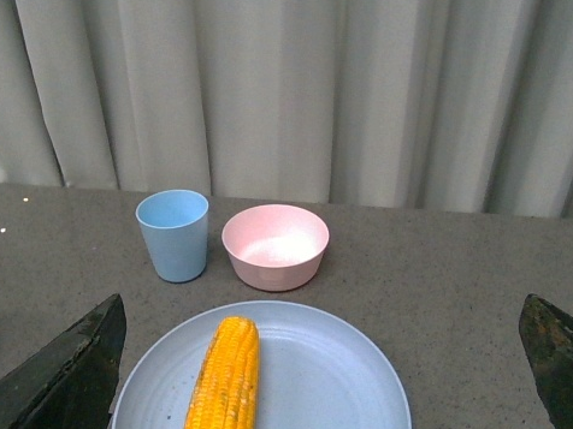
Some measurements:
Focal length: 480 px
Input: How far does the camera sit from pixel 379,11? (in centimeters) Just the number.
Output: 54.9
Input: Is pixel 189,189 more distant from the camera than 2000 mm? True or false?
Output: false
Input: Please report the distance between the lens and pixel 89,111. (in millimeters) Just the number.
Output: 642
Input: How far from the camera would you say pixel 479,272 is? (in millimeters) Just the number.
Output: 559
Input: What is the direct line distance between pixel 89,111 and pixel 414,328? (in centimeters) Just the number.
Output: 49.8
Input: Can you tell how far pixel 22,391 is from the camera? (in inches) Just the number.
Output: 2.8
